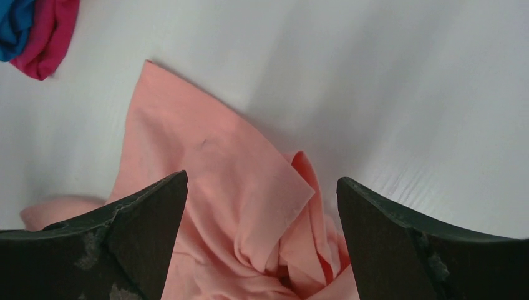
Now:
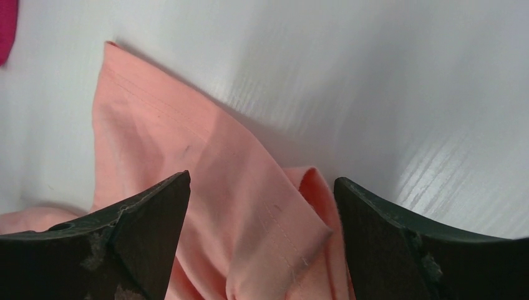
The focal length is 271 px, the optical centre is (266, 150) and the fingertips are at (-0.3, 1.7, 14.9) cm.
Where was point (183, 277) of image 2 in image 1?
[198, 238]
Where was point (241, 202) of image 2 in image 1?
[247, 178]
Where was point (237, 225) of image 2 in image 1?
[243, 196]
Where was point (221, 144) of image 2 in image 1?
[232, 139]
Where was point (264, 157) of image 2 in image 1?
[266, 146]
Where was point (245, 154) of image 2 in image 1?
[251, 145]
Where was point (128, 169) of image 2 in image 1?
[154, 157]
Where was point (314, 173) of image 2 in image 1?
[302, 154]
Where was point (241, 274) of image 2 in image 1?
[246, 230]
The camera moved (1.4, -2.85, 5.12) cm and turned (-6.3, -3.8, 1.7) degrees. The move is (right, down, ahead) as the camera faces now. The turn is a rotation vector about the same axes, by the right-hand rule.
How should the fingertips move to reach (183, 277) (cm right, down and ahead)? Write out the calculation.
In image 1: (198, 238)
Lens distortion: small
Corrected for the turn = (198, 238) rotated by (6.3, 3.8, -1.7) degrees = (221, 207)
Shift in y = 207 - 277 = -70 px
Pixels from centre = 207 - 150 = 57 px
Depth = (focal length * move down - pixels from centre * move ahead) / shift = (271 * (-2.85) - 57 * 5.12) / (-70) = (-772.35 - 291.84) / (-70) = -1064.19 / (-70) = 15.2 cm
Right of the camera = (x - centre x) * depth / focal length = (183 - 266) * 15.2 / 271 = -4.7 cm
Down from the camera = (y - centre y) * depth / focal length = (277 - 150) * 15.2 / 271 = 7.1 cm
From the fingertips = (right, down, depth) - fingertips = (-4.7, 7.1, 15.2) - (-0.3, 1.7, 14.9) = (-4.4, 5.4, 0.3) cm
Between the fingers? no
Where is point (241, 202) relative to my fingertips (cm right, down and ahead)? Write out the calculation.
In image 1: (247, 178)
Lens distortion: small
Corrected for the turn = (247, 178) rotated by (6.3, 3.8, -1.7) degrees = (265, 148)
Shift in y = 148 - 202 = -54 px
Pixels from centre = 148 - 150 = -2 px
Depth = (focal length * move down - pixels from centre * move ahead) / shift = (271 * (-2.85) - (-2) * 5.12) / (-54) = (-772.35 - (-10.24)) / (-54) = -762.11 / (-54) = 14.1 cm
Right of the camera = (x - centre x) * depth / focal length = (241 - 266) * 14.1 / 271 = -1.3 cm
Down from the camera = (y - centre y) * depth / focal length = (202 - 150) * 14.1 / 271 = 2.7 cm
From the fingertips = (right, down, depth) - fingertips = (-1.3, 2.7, 14.1) - (-0.3, 1.7, 14.9) = (-1.0, 1.0, -0.8) cm
Between the fingers? yes
